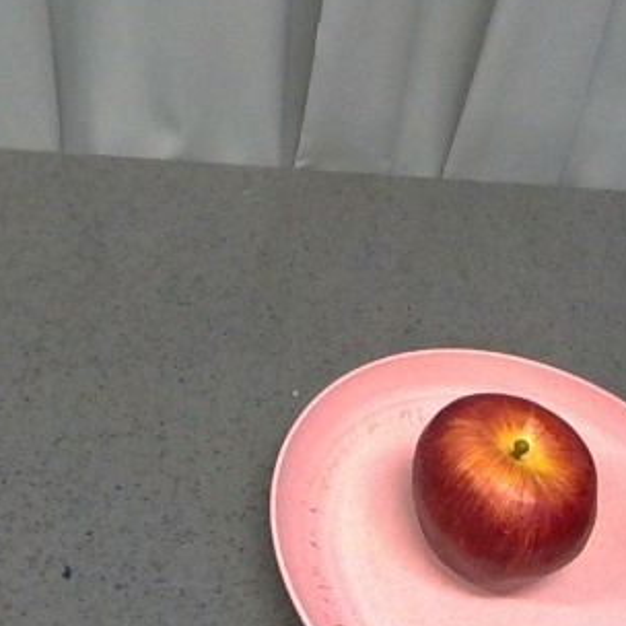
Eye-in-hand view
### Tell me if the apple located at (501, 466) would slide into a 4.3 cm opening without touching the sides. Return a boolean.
False

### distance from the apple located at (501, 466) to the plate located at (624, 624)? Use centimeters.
The direct distance between the apple located at (501, 466) and the plate located at (624, 624) works out to 9.7 cm.

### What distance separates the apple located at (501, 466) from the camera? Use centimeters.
In this image, the depth of the apple located at (501, 466) is roughly 34.6 cm.

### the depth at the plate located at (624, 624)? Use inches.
Along the camera's viewing axis, the plate located at (624, 624) is 14.2 in out.

